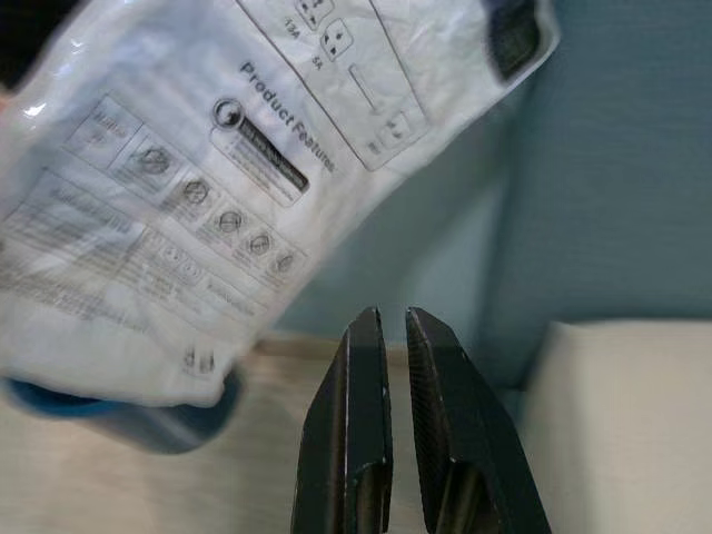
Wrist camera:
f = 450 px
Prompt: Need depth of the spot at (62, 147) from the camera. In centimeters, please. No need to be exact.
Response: Depth: 19 centimeters.

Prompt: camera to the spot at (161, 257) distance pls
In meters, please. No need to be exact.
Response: Somewhere near 0.25 meters.

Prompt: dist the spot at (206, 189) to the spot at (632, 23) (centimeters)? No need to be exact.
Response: Roughly 28 centimeters in a straight line.

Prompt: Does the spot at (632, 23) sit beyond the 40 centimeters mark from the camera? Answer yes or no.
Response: No

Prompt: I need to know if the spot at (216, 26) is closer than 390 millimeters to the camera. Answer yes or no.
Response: Yes

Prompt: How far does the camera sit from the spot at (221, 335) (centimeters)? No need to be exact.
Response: 30 centimeters from the camera.

